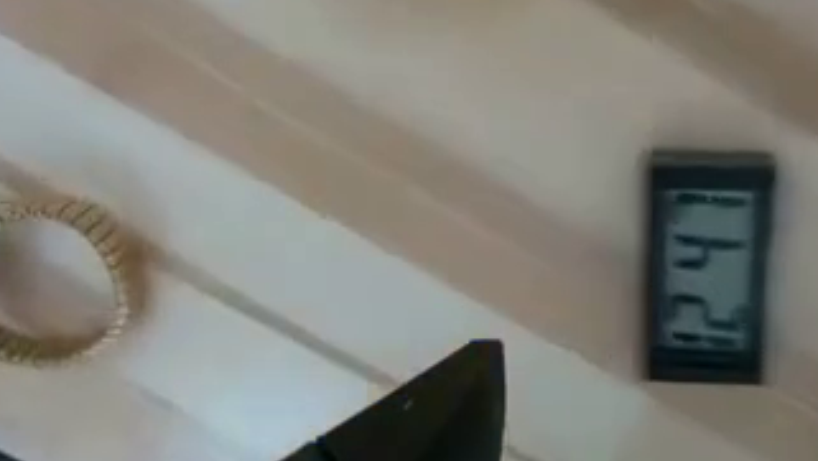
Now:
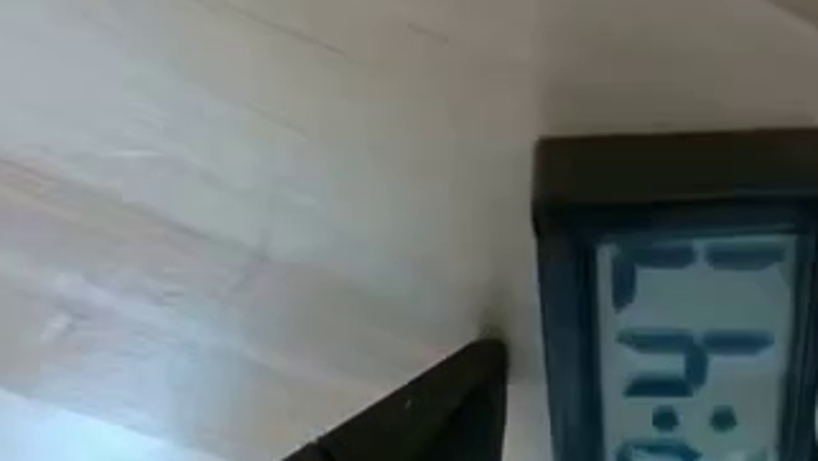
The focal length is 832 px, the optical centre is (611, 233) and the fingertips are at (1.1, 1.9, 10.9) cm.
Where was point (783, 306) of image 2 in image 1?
[748, 228]
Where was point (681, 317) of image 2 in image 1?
[700, 229]
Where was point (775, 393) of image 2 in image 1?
[746, 274]
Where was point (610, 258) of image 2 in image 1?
[671, 197]
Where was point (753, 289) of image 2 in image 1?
[733, 218]
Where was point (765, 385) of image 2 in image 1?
[740, 269]
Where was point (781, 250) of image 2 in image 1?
[745, 200]
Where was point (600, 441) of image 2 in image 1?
[663, 290]
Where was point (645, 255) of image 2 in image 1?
[684, 197]
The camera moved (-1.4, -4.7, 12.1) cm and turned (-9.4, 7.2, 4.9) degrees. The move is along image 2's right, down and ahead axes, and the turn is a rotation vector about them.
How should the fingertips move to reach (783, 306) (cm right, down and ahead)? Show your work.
In image 1: (748, 228)
Lens distortion: small
With the camera's turn undone = (748, 228) rotated by (9.4, -7.2, -4.9) degrees = (637, 84)
Disparity in y = 84 - 306 = -222 px
Pixels from centre = 84 - 233 = -149 px
Depth = (focal length * move down - pixels from centre * move ahead) / disparity = (832 * (-4.7) - (-149) * 12.1) / (-222) = (-3910.4 - (-1802.9)) / (-222) = -2107.5 / (-222) = 9.5 cm
Right of the camera = (x - centre x) * depth / focal length = (783 - 611) * 9.5 / 832 = 2.0 cm
Down from the camera = (y - centre y) * depth / focal length = (306 - 233) * 9.5 / 832 = 0.8 cm
From the fingertips = (right, down, depth) - fingertips = (2.0, 0.8, 9.5) - (1.1, 1.9, 10.9) = (0.9, -1.1, -1.4) cm
Between the fingers? maybe
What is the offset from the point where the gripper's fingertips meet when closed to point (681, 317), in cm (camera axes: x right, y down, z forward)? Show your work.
In image 1: (700, 229)
Lens distortion: small
With the camera's turn undone = (700, 229) rotated by (9.4, -7.2, -4.9) degrees = (589, 88)
Disparity in y = 88 - 317 = -229 px
Pixels from centre = 88 - 233 = -145 px
Depth = (focal length * move down - pixels from centre * move ahead) / disparity = (832 * (-4.7) - (-145) * 12.1) / (-229) = (-3910.4 - (-1754.5)) / (-229) = -2155.9 / (-229) = 9.4 cm
Right of the camera = (x - centre x) * depth / focal length = (681 - 611) * 9.4 / 832 = 0.8 cm
Down from the camera = (y - centre y) * depth / focal length = (317 - 233) * 9.4 / 832 = 0.9 cm
From the fingertips = (right, down, depth) - fingertips = (0.8, 0.9, 9.4) - (1.1, 1.9, 10.9) = (-0.3, -1.0, -1.5) cm
Between the fingers? maybe
